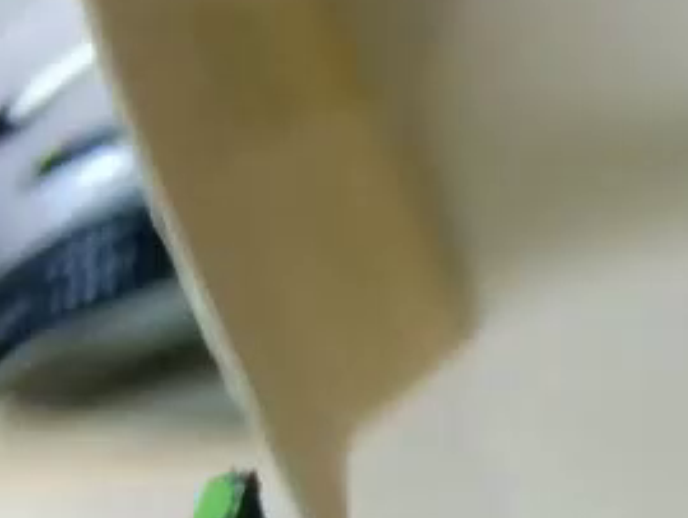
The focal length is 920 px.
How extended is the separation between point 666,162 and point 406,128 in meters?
0.103

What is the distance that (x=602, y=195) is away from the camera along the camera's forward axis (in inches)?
12.71

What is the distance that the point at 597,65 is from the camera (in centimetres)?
30.9

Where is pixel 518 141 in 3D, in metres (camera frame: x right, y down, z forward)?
(0.063, -0.043, 0.334)

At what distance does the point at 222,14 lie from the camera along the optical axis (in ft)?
0.914

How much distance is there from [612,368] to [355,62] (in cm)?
15.4

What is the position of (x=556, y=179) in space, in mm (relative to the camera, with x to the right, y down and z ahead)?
(77, -29, 330)

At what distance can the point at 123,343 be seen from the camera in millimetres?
339

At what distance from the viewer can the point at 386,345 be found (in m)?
0.321

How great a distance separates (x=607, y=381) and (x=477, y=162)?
98 mm

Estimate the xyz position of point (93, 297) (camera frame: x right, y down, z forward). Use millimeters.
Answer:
(-94, 14, 337)

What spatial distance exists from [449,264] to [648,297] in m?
0.081

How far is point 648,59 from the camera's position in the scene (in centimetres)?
29.8

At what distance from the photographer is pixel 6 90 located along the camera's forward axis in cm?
47.0

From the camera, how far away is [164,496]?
0.513 m

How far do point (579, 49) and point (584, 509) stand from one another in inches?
7.39

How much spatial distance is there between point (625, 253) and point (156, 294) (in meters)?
0.168

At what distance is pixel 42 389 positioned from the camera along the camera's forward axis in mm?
371
